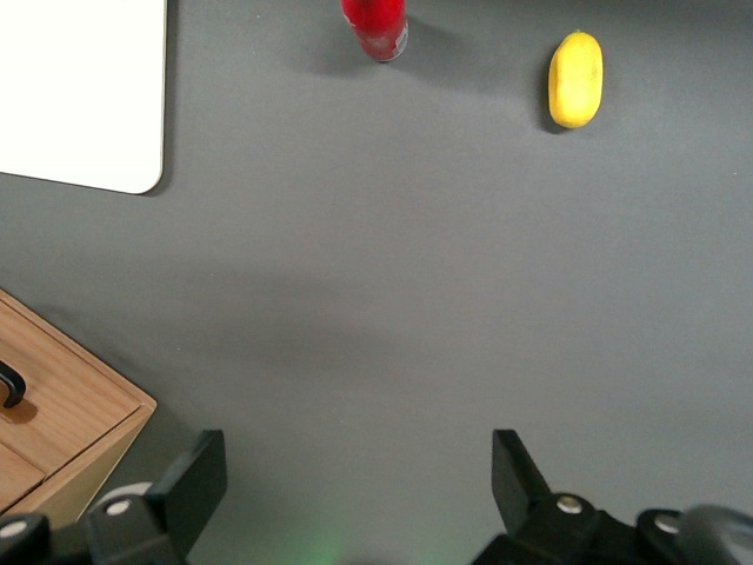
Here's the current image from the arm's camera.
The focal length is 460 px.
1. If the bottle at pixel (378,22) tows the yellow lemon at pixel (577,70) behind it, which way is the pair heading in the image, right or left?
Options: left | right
left
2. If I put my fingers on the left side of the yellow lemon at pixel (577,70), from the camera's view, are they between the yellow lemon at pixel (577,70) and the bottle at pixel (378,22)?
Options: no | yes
yes
